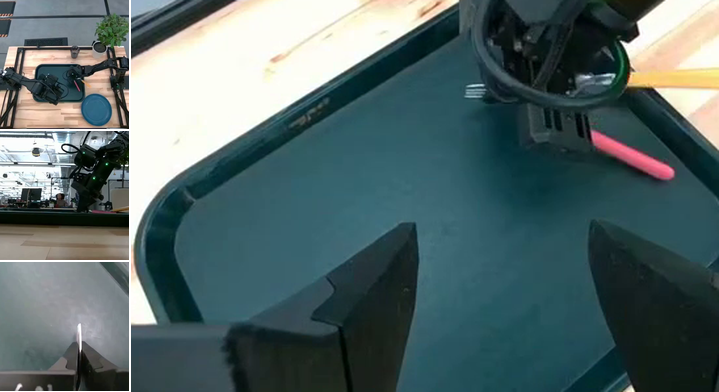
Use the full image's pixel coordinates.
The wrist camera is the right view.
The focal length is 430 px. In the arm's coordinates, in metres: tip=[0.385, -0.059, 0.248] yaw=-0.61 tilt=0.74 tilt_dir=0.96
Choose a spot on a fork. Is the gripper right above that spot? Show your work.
Fork: at (636, 161)
Where the gripper would land: (477, 309)
Error right in the image: about 0.143 m
Error up in the image: about 0.122 m
Image right, in the arm's axes = (cos(yaw), sin(yaw)) = (cos(-0.61), sin(-0.61)) = (0.820, -0.573)
Image up, in the arm's axes = (-sin(yaw), cos(yaw)) = (0.573, 0.820)
Move = error right * image right + error up * image up = 0.143 * (0.820, -0.573) + 0.122 * (0.573, 0.820) = (0.187, 0.018) m
Goal = tip + move = (0.385, -0.059) + (0.187, 0.018) = (0.572, -0.041) m
Length of the move = sqrt(0.187^2 + 0.018^2) = 0.188 m
Lined up (within 0.02 m)? 0.188 >= 0.02, so no
